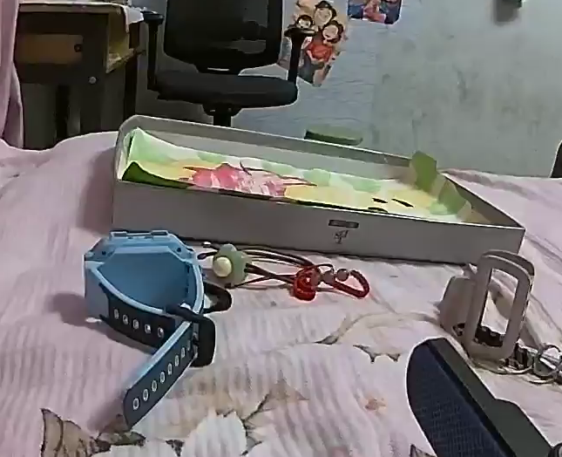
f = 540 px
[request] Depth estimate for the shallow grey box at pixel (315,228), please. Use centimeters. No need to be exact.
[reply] I'd estimate 39cm.
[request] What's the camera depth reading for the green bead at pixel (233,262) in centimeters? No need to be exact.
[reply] 32cm.
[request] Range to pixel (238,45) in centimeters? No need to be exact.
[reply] Maybe 203cm.
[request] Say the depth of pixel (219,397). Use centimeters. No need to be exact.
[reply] Looks like 20cm.
